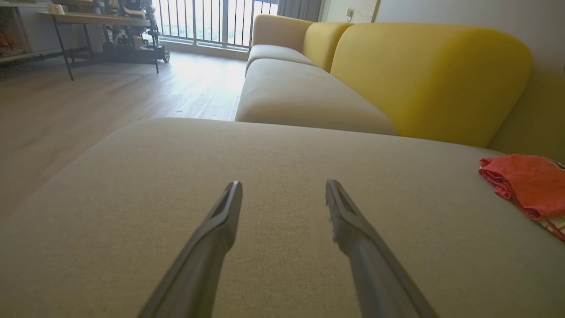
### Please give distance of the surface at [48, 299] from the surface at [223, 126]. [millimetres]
~352 millimetres

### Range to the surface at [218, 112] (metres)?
~1.557 metres

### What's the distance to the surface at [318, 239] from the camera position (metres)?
~0.238 metres

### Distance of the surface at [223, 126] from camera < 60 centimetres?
yes

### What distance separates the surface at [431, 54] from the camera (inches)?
~27.5 inches

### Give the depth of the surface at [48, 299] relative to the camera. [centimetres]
~16.0 centimetres

